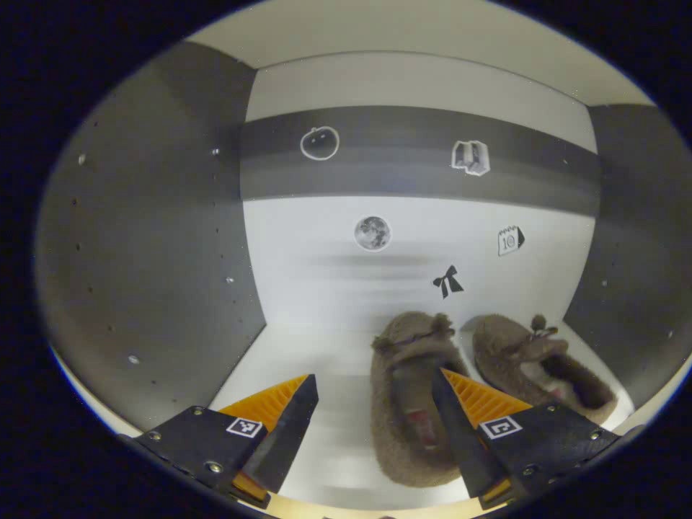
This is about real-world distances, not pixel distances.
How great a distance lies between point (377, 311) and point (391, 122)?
268 mm

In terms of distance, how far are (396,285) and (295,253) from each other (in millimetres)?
135

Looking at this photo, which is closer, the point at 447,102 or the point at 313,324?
the point at 447,102

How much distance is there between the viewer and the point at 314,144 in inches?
9.22

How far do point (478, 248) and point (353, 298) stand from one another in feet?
0.57

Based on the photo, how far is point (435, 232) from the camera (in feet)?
0.81

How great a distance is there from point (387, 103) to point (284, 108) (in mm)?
126

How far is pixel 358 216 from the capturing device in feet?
0.84

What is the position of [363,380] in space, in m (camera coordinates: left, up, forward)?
(-0.017, -0.155, 0.227)

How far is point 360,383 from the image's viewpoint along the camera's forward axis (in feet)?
0.73

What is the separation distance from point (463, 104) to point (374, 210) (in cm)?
18.7

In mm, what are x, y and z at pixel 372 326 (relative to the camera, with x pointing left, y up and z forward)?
(-36, -107, 309)

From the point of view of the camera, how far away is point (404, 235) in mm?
255

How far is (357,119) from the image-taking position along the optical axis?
8.45 inches

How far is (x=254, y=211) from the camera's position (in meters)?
0.28

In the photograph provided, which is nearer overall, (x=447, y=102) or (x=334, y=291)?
(x=447, y=102)

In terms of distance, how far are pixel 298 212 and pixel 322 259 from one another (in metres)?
0.07

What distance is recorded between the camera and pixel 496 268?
247mm

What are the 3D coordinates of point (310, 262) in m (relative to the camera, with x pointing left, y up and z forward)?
(0.046, -0.004, 0.290)

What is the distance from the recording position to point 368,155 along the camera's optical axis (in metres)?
0.23
